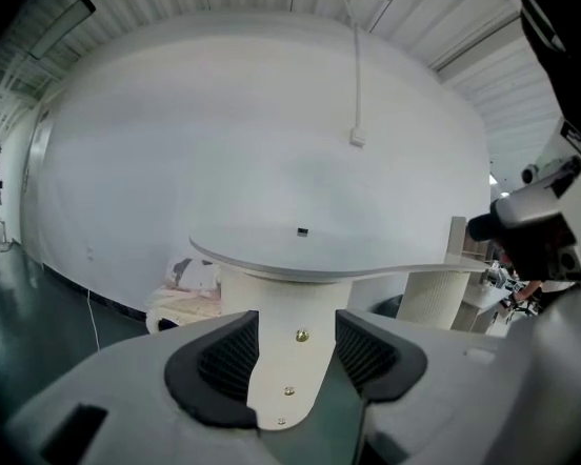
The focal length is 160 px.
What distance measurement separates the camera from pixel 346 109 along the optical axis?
793 mm

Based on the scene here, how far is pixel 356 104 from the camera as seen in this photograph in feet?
2.611

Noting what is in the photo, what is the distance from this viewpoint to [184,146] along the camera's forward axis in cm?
72.4

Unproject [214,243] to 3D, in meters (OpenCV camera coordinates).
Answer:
(-0.146, 0.021, 0.289)

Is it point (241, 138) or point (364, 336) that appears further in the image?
point (241, 138)

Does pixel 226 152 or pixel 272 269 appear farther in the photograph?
pixel 226 152

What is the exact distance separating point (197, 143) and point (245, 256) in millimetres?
837

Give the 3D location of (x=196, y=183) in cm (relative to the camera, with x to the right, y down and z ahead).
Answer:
(-49.5, -25.8, 75.4)

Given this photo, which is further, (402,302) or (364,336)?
(402,302)

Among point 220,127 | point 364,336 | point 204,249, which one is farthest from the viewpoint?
point 220,127

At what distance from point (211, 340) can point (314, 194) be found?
81.5cm

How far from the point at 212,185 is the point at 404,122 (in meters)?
1.325

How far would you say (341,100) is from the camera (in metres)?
0.784

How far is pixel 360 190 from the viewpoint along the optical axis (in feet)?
2.780

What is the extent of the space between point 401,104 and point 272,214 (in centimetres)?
123.7

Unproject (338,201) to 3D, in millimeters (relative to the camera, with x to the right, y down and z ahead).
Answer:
(261, -171, 839)

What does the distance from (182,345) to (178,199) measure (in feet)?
3.006

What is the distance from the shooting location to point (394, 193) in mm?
873

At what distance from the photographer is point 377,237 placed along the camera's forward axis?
2.905 feet

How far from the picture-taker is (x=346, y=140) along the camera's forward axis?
0.812 meters

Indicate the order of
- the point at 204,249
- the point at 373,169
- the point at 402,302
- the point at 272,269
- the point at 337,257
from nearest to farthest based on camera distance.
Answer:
1. the point at 272,269
2. the point at 204,249
3. the point at 337,257
4. the point at 402,302
5. the point at 373,169

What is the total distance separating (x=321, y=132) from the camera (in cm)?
79.3

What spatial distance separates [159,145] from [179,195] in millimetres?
339
